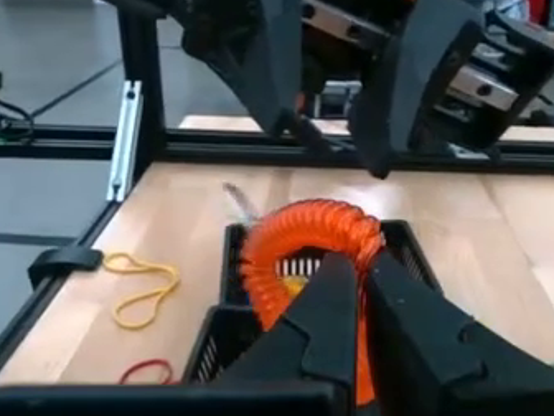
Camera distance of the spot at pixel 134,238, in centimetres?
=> 54.3 centimetres
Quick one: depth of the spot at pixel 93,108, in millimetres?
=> 3219 millimetres
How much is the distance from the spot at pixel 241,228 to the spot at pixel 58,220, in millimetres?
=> 1985 millimetres
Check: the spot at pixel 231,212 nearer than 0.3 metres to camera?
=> No
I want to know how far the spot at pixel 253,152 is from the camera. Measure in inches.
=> 27.3 inches
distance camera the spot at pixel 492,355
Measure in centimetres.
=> 6.4 centimetres
